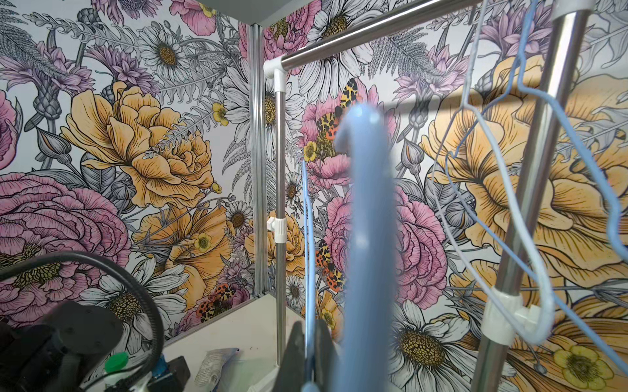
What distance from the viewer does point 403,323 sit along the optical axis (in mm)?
544

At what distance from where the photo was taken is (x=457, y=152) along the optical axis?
1.400 feet

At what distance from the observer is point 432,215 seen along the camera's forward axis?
0.471m

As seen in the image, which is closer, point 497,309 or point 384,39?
point 497,309

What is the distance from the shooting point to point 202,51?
656mm

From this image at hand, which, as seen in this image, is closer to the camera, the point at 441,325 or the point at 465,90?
the point at 465,90

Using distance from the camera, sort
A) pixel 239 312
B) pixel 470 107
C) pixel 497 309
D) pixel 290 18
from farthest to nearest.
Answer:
1. pixel 239 312
2. pixel 290 18
3. pixel 470 107
4. pixel 497 309

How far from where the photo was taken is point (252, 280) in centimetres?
92.9

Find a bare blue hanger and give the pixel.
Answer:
(367, 221)

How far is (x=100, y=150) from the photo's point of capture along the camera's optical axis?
53.6 centimetres

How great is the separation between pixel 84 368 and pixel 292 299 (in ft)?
2.220

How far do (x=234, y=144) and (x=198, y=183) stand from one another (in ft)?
0.582

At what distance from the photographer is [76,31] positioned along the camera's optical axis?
1.572 ft

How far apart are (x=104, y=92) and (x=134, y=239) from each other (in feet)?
1.158

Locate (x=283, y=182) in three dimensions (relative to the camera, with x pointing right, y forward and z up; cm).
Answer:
(-5.1, 45.7, 4.4)

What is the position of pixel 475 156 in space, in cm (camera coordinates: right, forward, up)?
(31.2, 41.0, 8.4)

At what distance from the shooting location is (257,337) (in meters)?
0.697

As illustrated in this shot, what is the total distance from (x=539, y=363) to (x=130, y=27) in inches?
42.40
